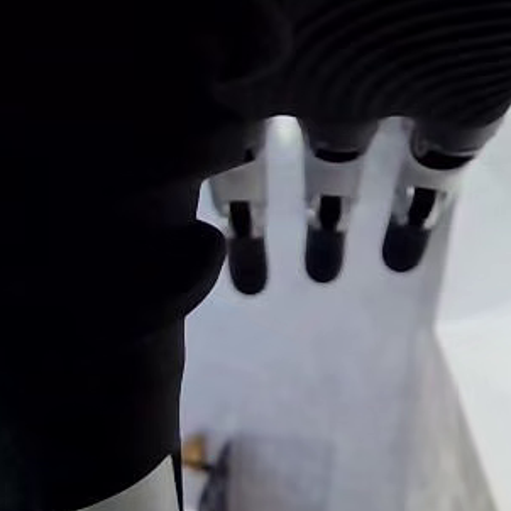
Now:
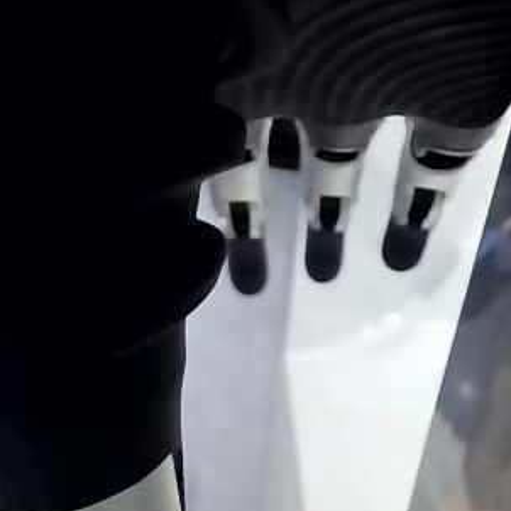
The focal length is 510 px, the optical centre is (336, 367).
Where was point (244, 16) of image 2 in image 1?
on the gripper
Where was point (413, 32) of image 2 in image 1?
on the gripper
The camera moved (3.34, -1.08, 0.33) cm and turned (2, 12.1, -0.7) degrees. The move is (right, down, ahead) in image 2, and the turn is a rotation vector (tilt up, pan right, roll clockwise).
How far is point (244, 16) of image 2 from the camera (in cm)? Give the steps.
Same point in image 1: it moves with the camera, so can't triangulate
Depth ≈ 4.5 cm
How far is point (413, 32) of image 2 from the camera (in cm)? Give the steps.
Same point in image 1: it moves with the camera, so can't triangulate
Depth ≈ 6.5 cm
